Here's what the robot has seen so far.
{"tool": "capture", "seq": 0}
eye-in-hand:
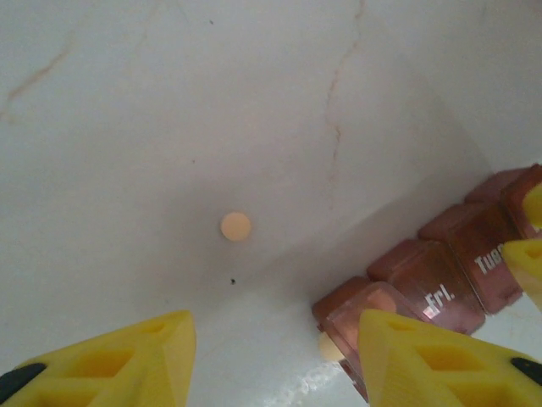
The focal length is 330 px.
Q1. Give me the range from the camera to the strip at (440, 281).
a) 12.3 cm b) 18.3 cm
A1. a) 12.3 cm

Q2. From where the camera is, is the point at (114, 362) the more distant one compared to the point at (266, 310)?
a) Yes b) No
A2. b) No

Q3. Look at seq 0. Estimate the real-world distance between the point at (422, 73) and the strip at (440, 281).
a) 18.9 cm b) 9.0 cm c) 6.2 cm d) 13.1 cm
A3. b) 9.0 cm

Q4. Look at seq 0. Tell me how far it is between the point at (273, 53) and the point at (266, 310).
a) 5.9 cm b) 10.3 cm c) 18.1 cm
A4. b) 10.3 cm

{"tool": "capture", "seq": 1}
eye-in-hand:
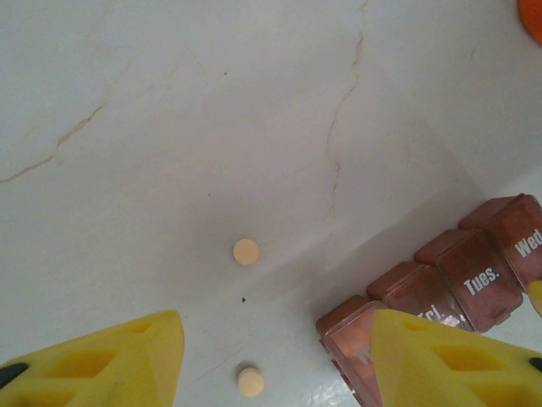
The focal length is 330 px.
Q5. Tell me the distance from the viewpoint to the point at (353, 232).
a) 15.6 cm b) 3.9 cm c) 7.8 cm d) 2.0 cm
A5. a) 15.6 cm

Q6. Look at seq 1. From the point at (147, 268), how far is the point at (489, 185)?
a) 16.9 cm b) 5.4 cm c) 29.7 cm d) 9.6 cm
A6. a) 16.9 cm

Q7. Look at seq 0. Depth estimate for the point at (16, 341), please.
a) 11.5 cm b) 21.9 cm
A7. a) 11.5 cm

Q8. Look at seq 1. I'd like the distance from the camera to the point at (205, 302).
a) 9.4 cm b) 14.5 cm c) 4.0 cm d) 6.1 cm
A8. b) 14.5 cm

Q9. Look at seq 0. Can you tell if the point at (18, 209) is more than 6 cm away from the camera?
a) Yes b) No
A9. a) Yes

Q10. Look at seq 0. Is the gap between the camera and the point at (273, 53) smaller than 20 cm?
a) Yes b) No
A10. a) Yes

